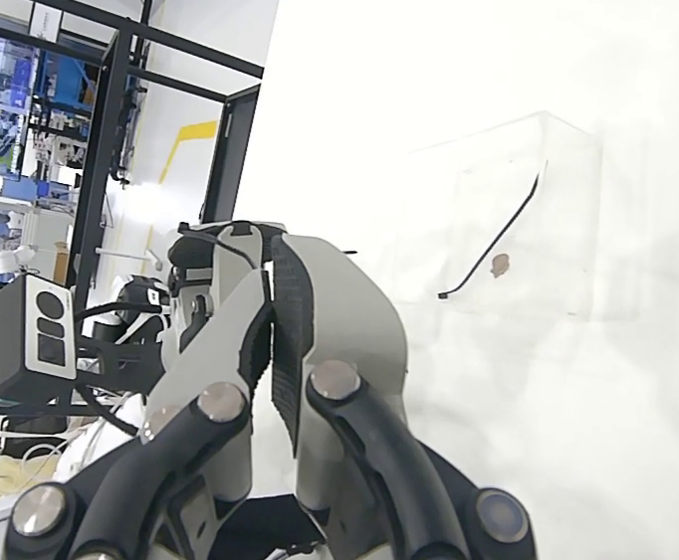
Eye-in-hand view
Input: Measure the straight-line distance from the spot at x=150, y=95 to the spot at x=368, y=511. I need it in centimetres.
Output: Roughly 452.8 centimetres in a straight line.
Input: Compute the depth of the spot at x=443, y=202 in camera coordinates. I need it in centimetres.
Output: It's roughly 32.7 centimetres from the lens.
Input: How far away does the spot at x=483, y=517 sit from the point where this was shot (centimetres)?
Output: About 7.3 centimetres.
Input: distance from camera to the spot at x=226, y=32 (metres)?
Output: Maybe 2.733 metres.
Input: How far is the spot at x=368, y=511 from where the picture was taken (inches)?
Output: About 3.0 inches.
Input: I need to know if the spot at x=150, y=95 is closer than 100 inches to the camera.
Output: nope
